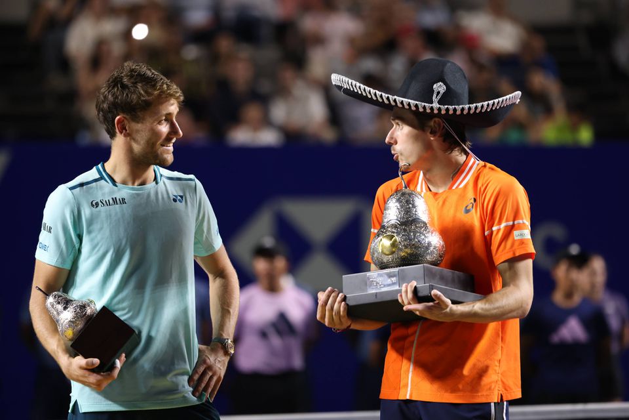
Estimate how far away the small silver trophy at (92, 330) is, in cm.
567.2
